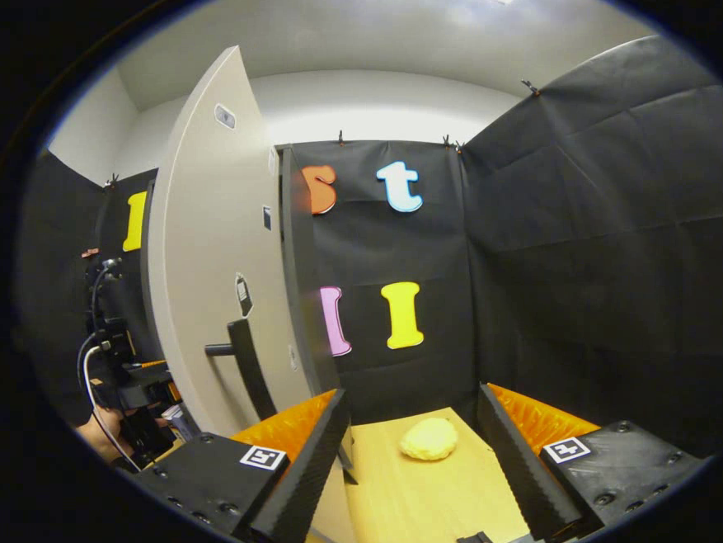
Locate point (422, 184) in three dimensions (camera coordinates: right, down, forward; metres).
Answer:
(0.237, -0.402, 0.993)

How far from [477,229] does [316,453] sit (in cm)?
99.4

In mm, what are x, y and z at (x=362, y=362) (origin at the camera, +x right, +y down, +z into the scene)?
(-6, 389, 943)

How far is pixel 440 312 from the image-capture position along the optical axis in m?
0.979

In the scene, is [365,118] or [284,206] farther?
[365,118]

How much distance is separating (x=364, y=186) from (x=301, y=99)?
0.749 meters

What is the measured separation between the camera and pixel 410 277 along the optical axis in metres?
0.972

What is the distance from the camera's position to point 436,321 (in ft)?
3.206

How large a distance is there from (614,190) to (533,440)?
2.037ft

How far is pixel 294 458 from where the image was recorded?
0.250ft

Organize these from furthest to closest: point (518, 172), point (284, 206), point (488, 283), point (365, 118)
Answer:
point (365, 118) → point (488, 283) → point (518, 172) → point (284, 206)

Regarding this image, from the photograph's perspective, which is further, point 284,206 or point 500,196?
point 500,196

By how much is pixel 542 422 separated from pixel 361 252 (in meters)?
0.892

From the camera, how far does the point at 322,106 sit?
109.1 centimetres

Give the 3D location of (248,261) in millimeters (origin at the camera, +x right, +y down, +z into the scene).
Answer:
(-127, -13, 277)

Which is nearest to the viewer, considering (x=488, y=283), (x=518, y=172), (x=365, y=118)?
(x=518, y=172)

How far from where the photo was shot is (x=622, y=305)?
14.14 inches

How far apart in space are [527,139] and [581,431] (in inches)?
33.45

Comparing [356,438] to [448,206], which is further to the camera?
[448,206]

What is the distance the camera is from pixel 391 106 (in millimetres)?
1112

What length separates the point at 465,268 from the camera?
99.3 centimetres

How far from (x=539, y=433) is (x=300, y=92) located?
1.616 m

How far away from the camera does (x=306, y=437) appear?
0.306 feet
